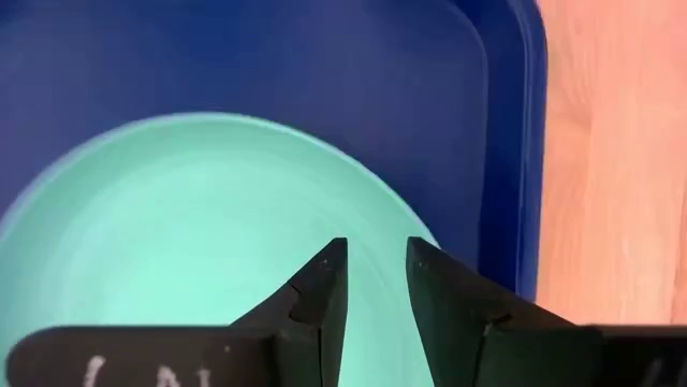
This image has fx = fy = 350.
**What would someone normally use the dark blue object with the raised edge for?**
It looks like a tray, which is normally used for holding or carrying things.

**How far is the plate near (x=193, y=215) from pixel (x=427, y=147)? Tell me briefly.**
About 0.128 metres, straight-line.

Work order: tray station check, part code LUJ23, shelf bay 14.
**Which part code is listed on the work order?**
The part code is LUJ23.

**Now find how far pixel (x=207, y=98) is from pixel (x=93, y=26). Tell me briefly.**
Best guess: 0.076 metres.

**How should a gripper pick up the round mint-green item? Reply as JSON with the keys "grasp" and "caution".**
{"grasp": "pinch the rim with one finger on each side", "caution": "grip gently and keep it level while lifting"}

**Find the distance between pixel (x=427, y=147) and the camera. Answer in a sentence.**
I'd estimate 0.169 metres.

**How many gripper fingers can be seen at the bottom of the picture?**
There are two gripper fingers in view.

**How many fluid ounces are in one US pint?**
One US pint is 16 US fluid ounces.

